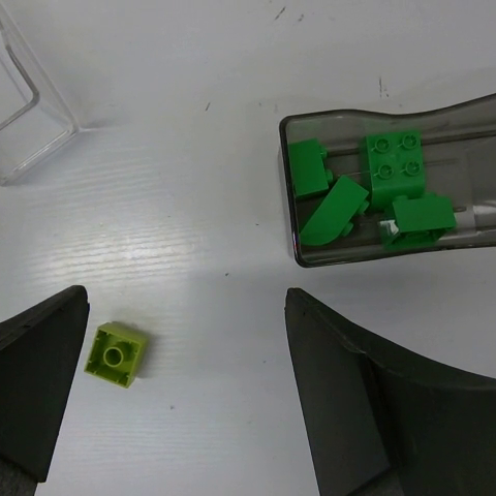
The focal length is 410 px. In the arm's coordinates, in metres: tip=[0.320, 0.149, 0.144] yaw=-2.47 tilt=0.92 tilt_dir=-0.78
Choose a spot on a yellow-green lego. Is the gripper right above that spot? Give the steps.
Yellow-green lego: pixel (116, 354)
Where the gripper would land: (220, 280)
Offset right in the image: about -0.070 m
Offset up in the image: about -0.051 m
Image right, in the arm's axes = (cos(yaw), sin(yaw)) = (cos(-2.47), sin(-2.47)) = (-0.783, -0.622)
Image up, in the arm's axes = (-sin(yaw), cos(yaw)) = (0.622, -0.783)
Move = offset right * image right + offset up * image up = -0.070 * (-0.783, -0.622) + (-0.051) * (0.622, -0.783) = (0.023, 0.083) m
Target = tip + move = (0.320, 0.149) + (0.023, 0.083) = (0.343, 0.232) m
Length of the move = sqrt(0.023^2 + 0.083^2) = 0.086 m
Lined up (within 0.02 m)? 0.086 >= 0.02, so no
